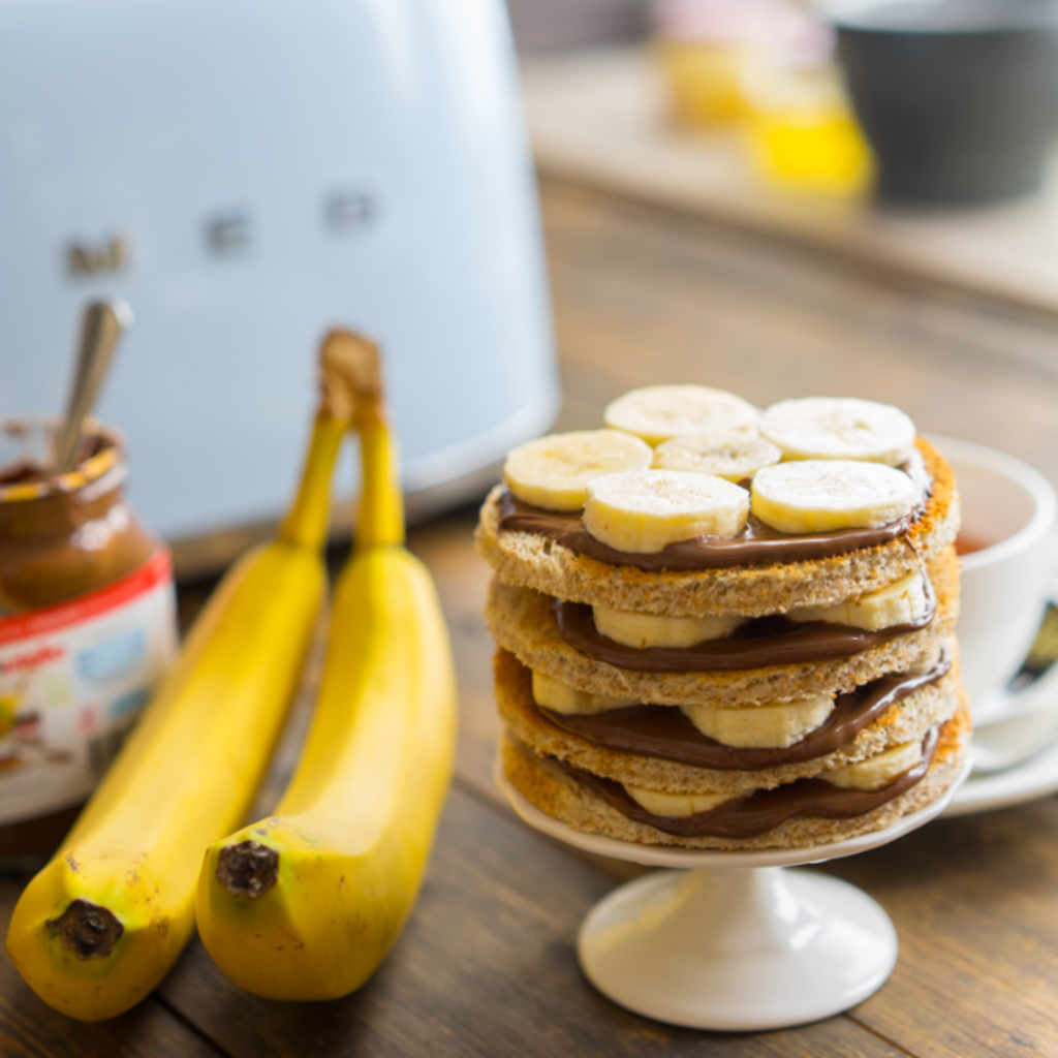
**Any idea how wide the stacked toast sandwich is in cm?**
9.4 centimeters

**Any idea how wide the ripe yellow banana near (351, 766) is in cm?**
3.3 centimeters

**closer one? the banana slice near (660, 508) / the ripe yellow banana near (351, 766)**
The banana slice

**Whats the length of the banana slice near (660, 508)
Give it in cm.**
3.2 centimeters

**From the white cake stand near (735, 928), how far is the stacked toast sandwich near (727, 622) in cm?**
8.8 centimeters

